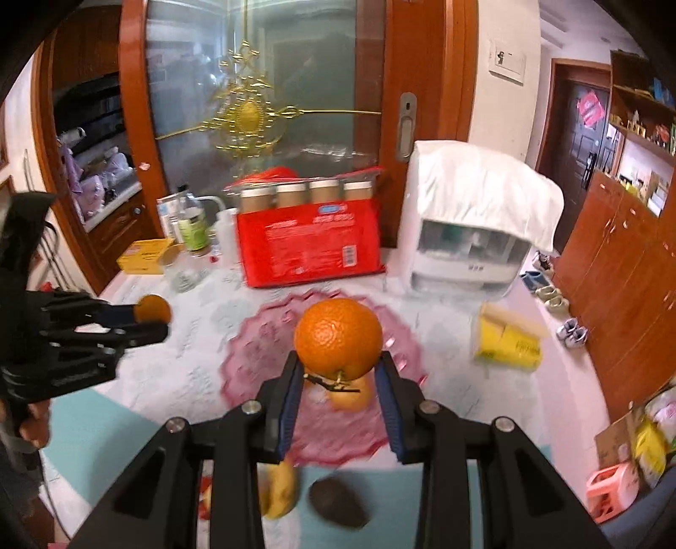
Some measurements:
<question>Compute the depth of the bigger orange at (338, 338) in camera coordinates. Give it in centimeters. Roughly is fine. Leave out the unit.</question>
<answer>10</answer>
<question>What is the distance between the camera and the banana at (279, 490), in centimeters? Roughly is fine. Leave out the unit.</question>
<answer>24</answer>
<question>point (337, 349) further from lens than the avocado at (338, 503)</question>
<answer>no</answer>
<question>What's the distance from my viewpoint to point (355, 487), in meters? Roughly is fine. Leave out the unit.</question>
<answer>0.26</answer>
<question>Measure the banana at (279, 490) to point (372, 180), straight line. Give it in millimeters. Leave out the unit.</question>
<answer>538</answer>
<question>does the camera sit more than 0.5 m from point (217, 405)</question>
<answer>no</answer>
